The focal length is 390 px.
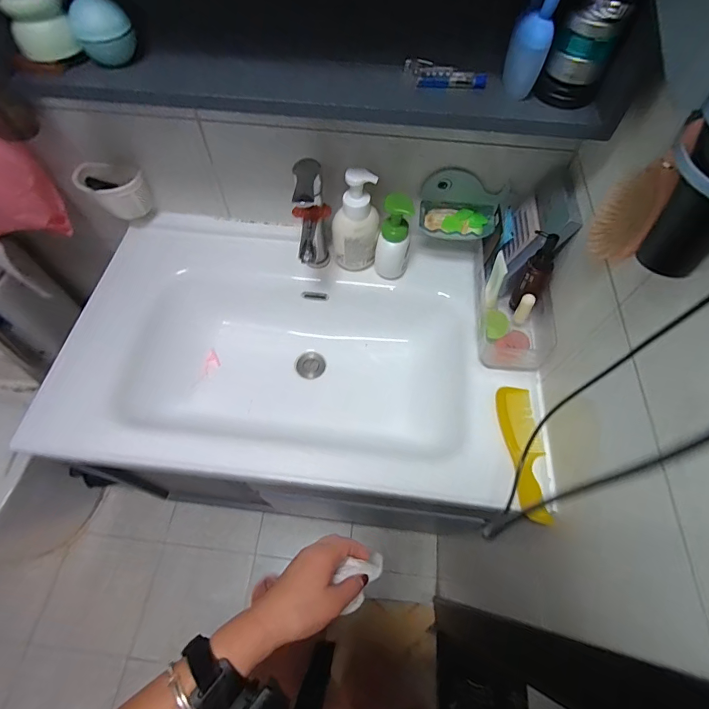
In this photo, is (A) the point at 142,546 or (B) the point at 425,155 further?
(A) the point at 142,546

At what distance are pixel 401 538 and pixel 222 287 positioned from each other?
1.001m

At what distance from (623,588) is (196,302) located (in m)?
0.806

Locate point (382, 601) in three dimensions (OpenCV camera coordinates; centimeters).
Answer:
(9.0, 78.6, 124.7)

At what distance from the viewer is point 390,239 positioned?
2.299ft

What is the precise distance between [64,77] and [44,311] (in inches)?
28.20

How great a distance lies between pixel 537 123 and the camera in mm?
470

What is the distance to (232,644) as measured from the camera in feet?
1.124

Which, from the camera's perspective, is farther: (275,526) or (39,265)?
(275,526)

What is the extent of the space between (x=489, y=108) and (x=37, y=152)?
2.458 feet

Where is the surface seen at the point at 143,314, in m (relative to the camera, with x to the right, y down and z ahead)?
(-0.396, -0.075, 0.735)

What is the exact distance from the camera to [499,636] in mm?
1156

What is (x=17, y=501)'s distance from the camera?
40.89 inches

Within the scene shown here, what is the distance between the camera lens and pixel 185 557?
1.313m

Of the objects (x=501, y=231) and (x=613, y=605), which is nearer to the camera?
(x=613, y=605)

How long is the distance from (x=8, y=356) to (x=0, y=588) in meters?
0.800

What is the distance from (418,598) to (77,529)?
116.5 cm

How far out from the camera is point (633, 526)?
0.469 m

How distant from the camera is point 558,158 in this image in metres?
0.632

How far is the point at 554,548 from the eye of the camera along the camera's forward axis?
553mm

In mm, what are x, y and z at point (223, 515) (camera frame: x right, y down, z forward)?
(-452, 555, 1350)

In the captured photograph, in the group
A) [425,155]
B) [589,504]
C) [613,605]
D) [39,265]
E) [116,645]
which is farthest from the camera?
[116,645]

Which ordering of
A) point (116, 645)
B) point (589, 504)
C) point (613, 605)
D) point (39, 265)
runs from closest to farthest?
point (613, 605) → point (589, 504) → point (39, 265) → point (116, 645)
